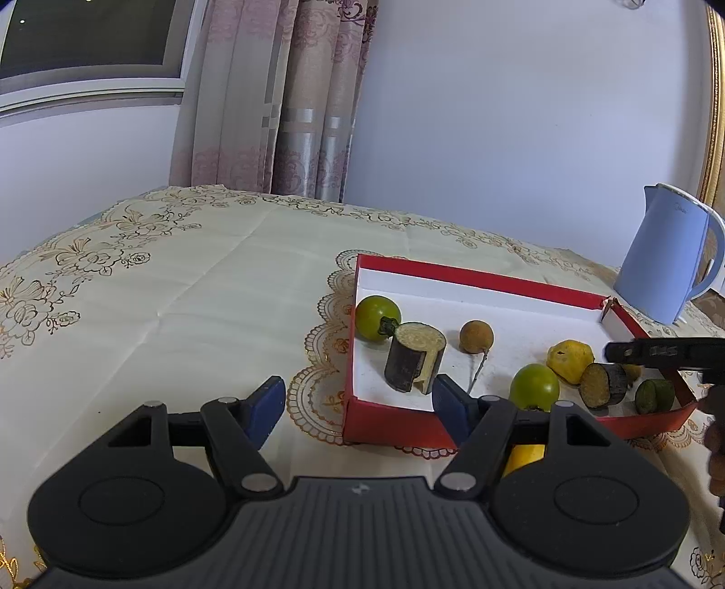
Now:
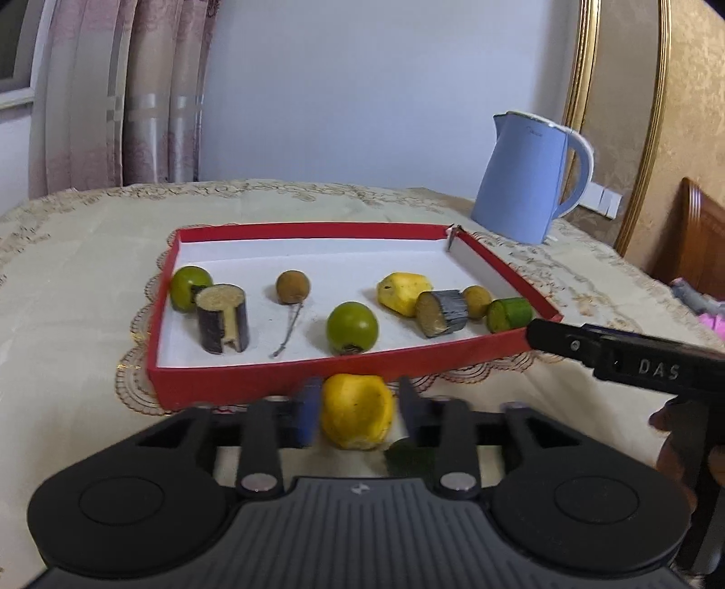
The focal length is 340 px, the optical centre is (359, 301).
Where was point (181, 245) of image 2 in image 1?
[360, 270]
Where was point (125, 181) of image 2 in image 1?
[274, 189]
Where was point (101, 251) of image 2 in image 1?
[263, 255]
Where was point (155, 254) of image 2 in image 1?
[325, 272]
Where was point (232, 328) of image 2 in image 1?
[428, 370]
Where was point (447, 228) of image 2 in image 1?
[604, 299]
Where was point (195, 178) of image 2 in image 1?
[340, 199]
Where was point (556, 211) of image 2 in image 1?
[690, 292]
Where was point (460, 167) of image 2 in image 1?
[599, 232]
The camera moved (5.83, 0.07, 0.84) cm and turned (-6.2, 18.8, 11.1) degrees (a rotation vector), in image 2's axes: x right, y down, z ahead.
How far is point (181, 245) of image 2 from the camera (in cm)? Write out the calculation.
Same point in image 1: (360, 270)
Lens distortion: too large to triangulate
Depth ~ 28.5 cm
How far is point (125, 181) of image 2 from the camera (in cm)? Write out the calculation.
Same point in image 1: (274, 189)
Lens distortion: too large to triangulate
Depth ~ 69.0 cm
